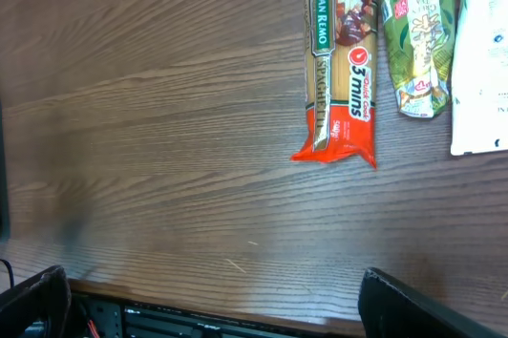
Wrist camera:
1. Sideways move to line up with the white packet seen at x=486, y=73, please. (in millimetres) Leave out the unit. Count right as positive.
241
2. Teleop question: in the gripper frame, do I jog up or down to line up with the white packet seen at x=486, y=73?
up
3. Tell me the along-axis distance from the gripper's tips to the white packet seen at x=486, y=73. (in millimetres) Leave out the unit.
214
